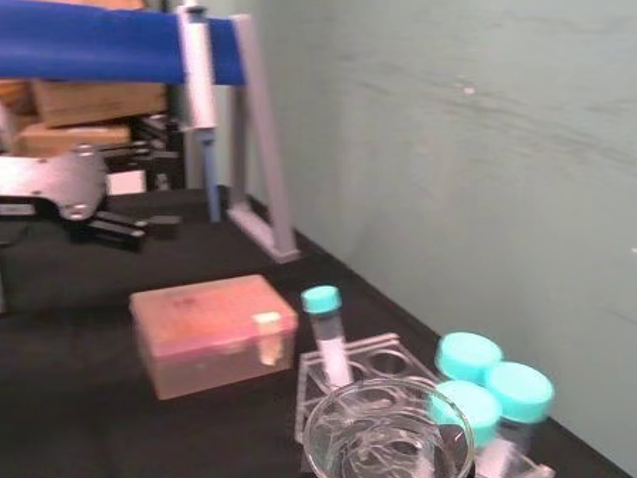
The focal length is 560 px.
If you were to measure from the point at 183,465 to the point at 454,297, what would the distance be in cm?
64.3

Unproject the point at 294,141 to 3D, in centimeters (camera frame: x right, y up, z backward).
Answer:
(-5.4, 22.7, -131.8)

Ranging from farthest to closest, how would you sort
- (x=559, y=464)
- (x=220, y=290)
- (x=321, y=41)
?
(x=321, y=41)
(x=220, y=290)
(x=559, y=464)

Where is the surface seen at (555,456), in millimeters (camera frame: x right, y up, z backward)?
(178, -164, -401)

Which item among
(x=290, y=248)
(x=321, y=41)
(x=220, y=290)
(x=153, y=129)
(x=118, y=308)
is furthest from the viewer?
(x=153, y=129)

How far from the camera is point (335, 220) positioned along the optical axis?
1.224 metres

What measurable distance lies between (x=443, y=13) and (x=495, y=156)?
0.786 ft

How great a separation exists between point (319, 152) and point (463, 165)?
434 millimetres

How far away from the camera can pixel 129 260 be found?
0.652m

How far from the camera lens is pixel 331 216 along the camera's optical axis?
123.2 centimetres

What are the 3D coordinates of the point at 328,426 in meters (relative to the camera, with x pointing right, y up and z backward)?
(0.003, -0.050, -0.148)

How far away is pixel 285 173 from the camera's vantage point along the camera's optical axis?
1383 millimetres

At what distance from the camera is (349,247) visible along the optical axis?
1.190m

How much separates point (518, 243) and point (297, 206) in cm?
67.3

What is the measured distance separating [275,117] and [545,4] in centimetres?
78.1

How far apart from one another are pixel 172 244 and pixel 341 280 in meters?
0.217

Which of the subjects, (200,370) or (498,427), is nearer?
(498,427)

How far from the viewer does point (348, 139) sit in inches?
44.24

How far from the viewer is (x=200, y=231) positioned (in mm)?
746

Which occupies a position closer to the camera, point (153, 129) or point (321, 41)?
point (321, 41)

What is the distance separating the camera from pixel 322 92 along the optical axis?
3.867ft

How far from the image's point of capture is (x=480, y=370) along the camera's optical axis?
292 millimetres

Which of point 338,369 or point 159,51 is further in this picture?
point 159,51
